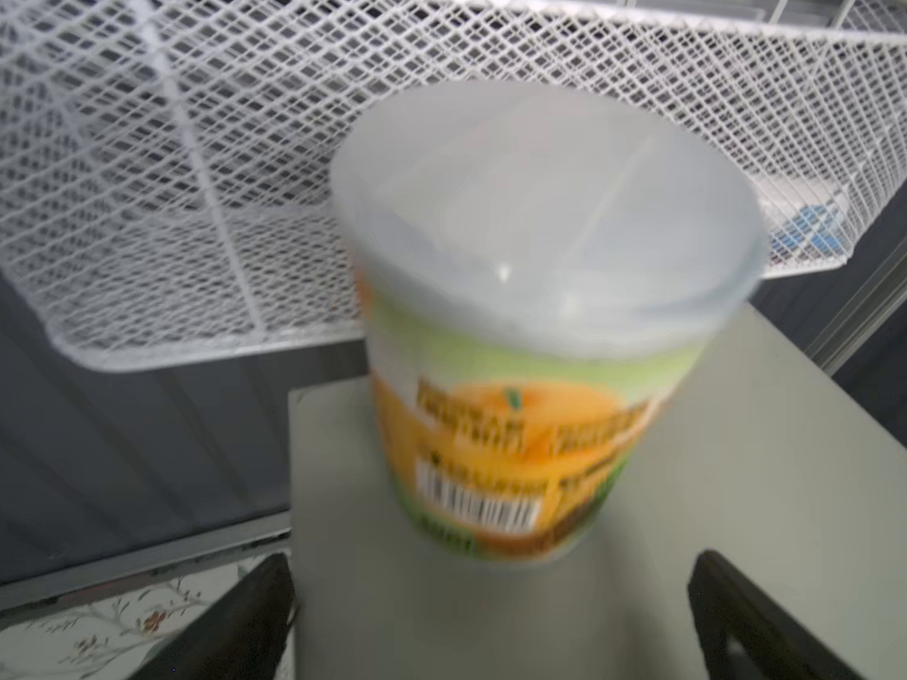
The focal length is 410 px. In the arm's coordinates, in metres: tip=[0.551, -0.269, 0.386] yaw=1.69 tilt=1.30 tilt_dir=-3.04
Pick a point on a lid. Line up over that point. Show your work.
Lid: at (541, 215)
Going straight down, the gripper lands at: (488, 578)
Error right in the image ≈ 0.001 m
Error up in the image ≈ 0.021 m
Image right, in the arm's axes = (cos(yaw), sin(yaw)) = (cos(1.69), sin(1.69)) = (-0.119, 0.993)
Image up, in the arm's axes = (-sin(yaw), cos(yaw)) = (-0.993, -0.119)
Move = error right × image right + error up × image up = 0.001 × (-0.119, 0.993) + 0.021 × (-0.993, -0.119) = (-0.021, -0.002) m
Goal = tip + move = (0.551, -0.269) + (-0.021, -0.002) = (0.530, -0.271) m
Distance to move = √((-0.021)² + (-0.002)²) = 0.021 m
Lined up to begin with (within 0.02 m)? 0.021 ≥ 0.02, so no
